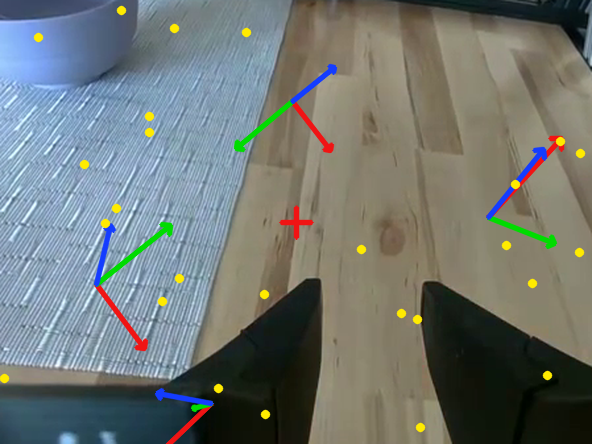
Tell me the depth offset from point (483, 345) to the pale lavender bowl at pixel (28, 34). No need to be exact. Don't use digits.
Twenty-four centimetres.

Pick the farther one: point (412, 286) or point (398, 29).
Point (398, 29).

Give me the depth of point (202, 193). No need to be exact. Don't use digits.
Thirty-one centimetres.

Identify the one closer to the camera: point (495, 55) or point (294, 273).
Point (294, 273).

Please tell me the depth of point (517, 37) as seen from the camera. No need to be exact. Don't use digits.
Fifty-two centimetres.

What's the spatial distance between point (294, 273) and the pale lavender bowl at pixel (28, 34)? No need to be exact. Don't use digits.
Twenty-four centimetres.

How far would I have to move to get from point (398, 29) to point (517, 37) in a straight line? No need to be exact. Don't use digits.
Sixteen centimetres.

